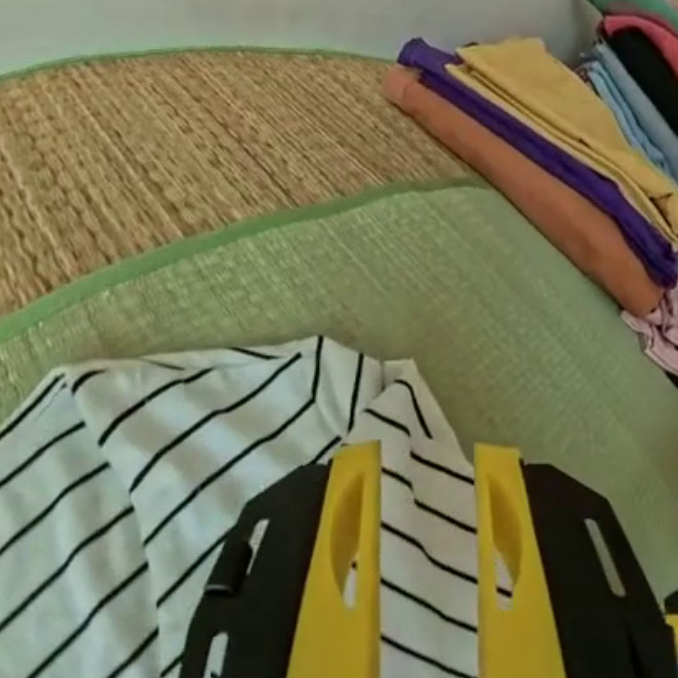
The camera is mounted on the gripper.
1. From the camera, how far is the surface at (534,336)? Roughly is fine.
52 cm
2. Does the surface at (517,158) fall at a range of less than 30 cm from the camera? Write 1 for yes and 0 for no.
0
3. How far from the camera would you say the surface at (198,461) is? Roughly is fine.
30 cm
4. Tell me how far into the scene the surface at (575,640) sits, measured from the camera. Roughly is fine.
6 cm
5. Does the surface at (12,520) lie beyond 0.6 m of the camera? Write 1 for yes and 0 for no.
0
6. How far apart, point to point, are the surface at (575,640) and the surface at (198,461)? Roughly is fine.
27 cm
